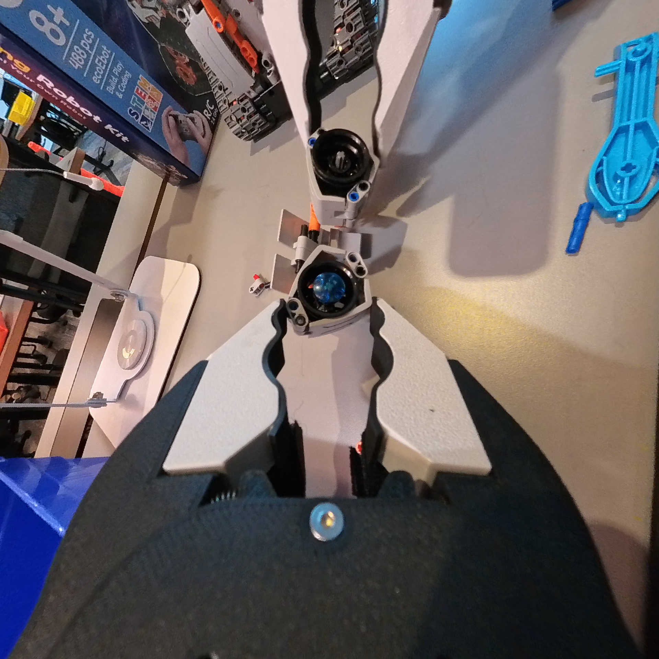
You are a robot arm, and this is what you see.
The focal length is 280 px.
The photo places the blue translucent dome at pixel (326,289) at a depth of 13.3 cm.
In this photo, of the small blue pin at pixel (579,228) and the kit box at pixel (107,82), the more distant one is the kit box.
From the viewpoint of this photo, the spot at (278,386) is 8.3 cm away.
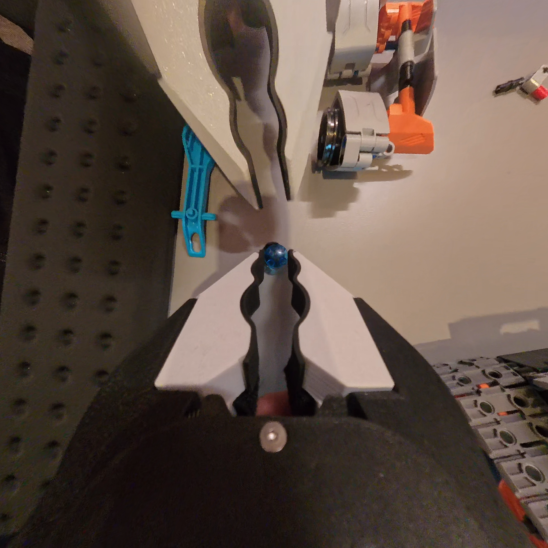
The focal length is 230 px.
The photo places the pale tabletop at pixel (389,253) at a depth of 16.1 cm.
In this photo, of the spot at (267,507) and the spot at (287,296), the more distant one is the spot at (287,296).
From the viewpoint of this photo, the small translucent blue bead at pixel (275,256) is 14.8 cm away.
